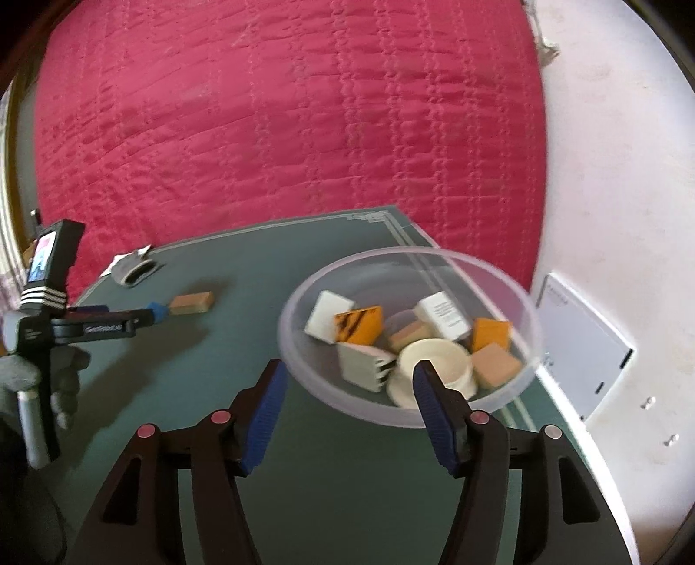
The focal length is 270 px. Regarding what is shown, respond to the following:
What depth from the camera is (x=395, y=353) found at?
20.4 cm

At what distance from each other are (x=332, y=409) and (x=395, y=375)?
52 millimetres

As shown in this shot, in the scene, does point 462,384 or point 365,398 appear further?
point 365,398

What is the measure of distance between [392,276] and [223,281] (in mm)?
243

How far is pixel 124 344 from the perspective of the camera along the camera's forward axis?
0.837ft

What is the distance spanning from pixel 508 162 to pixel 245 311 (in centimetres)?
71.4

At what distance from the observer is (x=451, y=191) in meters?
0.60

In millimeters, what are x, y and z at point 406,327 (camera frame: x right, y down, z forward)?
(49, 29, 223)

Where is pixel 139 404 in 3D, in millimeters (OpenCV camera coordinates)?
(-196, 104, 179)

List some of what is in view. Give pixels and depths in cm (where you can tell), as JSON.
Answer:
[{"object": "blue block", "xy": [159, 312], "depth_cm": 29.6}, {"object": "flat white panel", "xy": [582, 348]}, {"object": "clear plastic bowl", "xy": [304, 365]}]

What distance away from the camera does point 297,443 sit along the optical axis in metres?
0.16

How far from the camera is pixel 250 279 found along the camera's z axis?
36.3cm

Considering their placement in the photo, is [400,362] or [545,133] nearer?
[400,362]

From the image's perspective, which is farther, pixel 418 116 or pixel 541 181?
pixel 541 181

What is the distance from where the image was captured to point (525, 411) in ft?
0.50

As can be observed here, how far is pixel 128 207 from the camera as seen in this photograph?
51.5 centimetres

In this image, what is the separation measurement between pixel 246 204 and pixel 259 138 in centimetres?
15.9

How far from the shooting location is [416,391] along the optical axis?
0.10m
